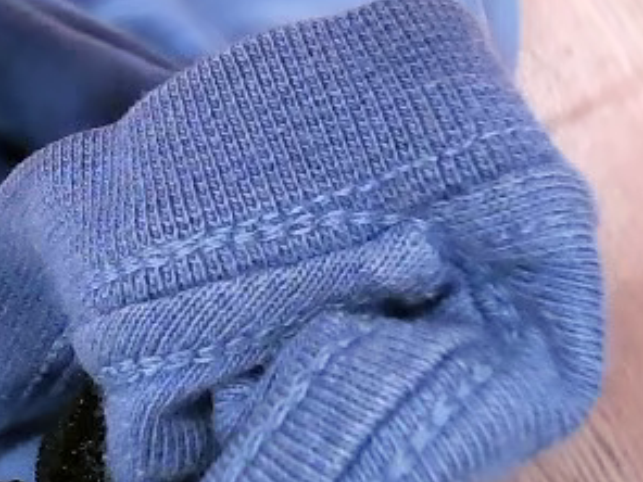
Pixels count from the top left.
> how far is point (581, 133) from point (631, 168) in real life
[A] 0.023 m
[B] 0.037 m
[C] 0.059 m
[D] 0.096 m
A
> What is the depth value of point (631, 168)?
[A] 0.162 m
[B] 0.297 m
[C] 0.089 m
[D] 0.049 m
B
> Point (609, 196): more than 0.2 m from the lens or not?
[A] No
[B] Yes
B
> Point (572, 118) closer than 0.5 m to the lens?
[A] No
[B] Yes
B
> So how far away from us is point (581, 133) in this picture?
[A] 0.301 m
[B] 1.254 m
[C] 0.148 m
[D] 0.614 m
A
